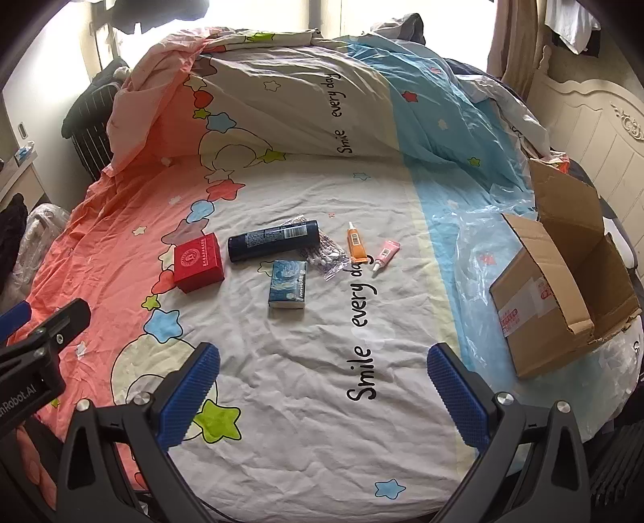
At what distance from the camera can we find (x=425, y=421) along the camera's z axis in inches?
9.15

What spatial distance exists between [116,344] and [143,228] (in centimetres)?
24.2

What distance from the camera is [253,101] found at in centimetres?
41.5

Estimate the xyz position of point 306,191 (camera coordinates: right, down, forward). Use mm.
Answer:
(-31, -156, 445)

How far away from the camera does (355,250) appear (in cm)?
36.2

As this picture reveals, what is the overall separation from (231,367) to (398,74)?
625 millimetres

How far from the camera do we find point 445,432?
22.1cm

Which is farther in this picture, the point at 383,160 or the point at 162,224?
the point at 383,160

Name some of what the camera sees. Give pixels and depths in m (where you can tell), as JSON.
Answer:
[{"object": "open cardboard box", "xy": [564, 290]}, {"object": "smaller pink tube", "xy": [385, 258], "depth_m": 0.356}, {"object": "blue tissue pack", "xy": [288, 284], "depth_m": 0.308}, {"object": "dark blue spray can", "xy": [274, 241], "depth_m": 0.338}, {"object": "bunched quilt", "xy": [282, 89], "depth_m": 0.403}, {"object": "bed", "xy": [322, 443], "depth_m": 0.224}]

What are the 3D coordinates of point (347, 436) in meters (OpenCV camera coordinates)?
(0.027, 0.178, 0.228)

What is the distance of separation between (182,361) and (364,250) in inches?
11.85

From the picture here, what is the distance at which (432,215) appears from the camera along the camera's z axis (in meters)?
0.422

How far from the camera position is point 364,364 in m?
0.270

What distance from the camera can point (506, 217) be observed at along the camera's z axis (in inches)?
7.59

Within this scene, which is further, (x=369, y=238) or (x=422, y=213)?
(x=422, y=213)

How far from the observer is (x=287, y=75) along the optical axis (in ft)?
1.306

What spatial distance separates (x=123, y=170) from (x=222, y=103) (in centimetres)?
32.6

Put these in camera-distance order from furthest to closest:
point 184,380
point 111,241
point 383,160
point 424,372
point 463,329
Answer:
point 383,160
point 111,241
point 463,329
point 424,372
point 184,380
